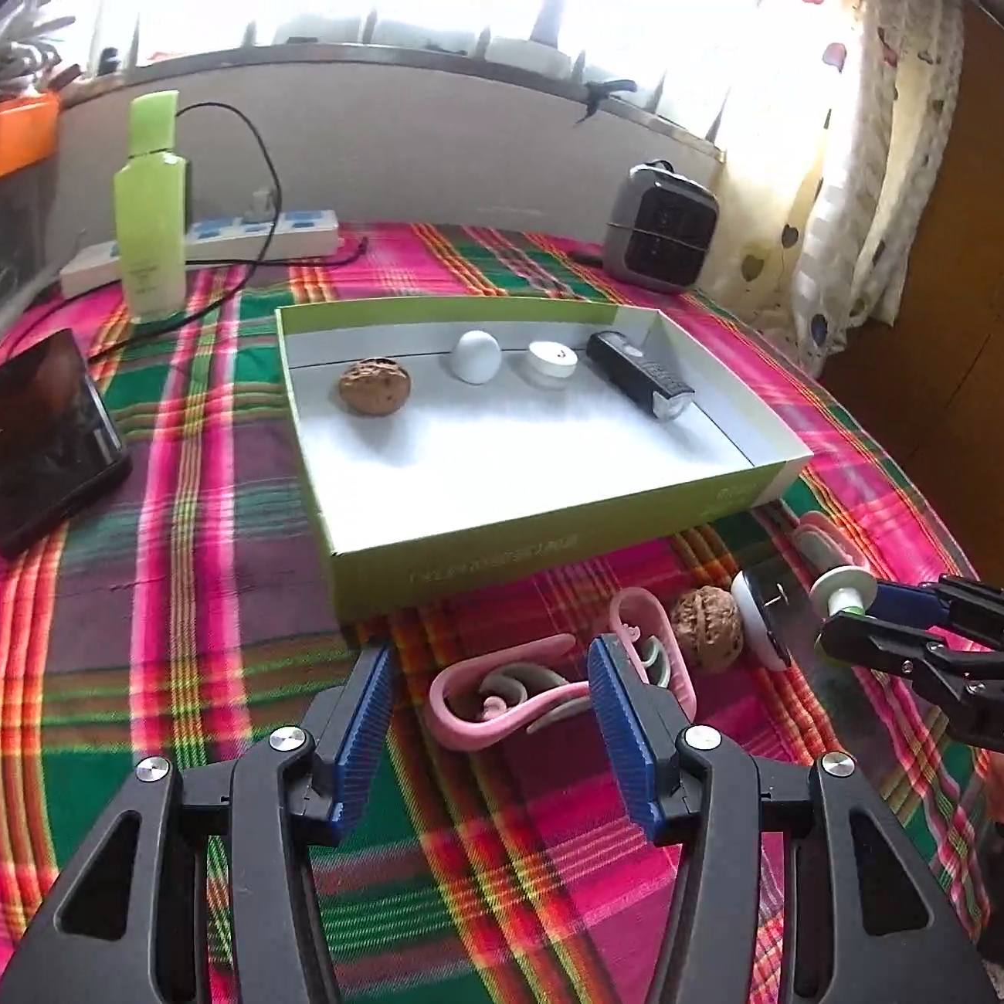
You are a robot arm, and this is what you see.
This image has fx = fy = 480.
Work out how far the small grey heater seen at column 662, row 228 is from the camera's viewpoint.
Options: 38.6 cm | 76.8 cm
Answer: 38.6 cm
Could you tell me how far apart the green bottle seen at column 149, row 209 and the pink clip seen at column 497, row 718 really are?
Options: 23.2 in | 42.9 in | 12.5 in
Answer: 12.5 in
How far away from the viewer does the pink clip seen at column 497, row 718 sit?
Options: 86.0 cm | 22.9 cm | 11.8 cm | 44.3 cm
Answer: 11.8 cm
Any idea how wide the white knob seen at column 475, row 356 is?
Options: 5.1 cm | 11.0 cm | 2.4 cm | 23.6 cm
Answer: 2.4 cm
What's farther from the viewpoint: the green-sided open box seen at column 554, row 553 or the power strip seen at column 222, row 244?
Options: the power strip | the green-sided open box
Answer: the power strip
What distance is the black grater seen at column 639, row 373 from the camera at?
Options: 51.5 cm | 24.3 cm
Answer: 24.3 cm
